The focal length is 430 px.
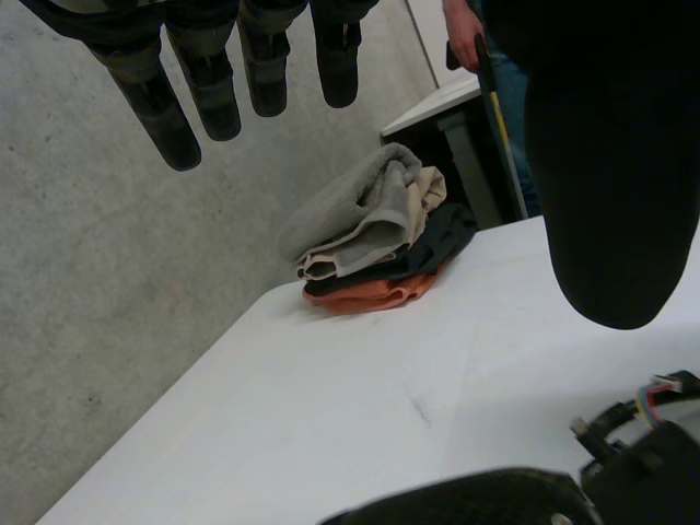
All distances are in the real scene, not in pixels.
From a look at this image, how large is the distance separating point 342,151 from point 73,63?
861 millimetres

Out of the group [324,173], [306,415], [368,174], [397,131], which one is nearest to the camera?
[306,415]

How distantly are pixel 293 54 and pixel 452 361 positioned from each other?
47.00 inches

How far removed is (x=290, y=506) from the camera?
382 millimetres

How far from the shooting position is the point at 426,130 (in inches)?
75.44

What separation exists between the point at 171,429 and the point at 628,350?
0.58 metres

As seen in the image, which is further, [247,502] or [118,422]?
[118,422]

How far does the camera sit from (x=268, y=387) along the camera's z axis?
58.9 cm

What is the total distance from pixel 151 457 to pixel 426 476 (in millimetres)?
403

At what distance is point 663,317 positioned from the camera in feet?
1.26

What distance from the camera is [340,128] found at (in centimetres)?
148.5

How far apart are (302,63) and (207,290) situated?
86.6 centimetres

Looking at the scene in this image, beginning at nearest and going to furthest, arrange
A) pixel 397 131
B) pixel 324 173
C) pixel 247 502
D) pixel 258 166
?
pixel 247 502
pixel 258 166
pixel 324 173
pixel 397 131

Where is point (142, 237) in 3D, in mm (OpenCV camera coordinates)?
(-376, -51, 771)

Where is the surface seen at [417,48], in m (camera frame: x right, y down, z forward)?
(0.384, -1.263, 2.477)

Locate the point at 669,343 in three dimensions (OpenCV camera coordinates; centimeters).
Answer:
(26.8, 6.5, 35.7)

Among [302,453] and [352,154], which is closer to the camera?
[302,453]

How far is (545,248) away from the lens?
1.933 feet

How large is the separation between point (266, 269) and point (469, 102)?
3.515 ft

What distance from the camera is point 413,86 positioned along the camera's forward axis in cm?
226.4

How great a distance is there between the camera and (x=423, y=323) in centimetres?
55.9

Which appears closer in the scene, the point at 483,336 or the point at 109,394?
the point at 483,336

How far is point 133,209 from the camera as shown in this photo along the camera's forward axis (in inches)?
30.27
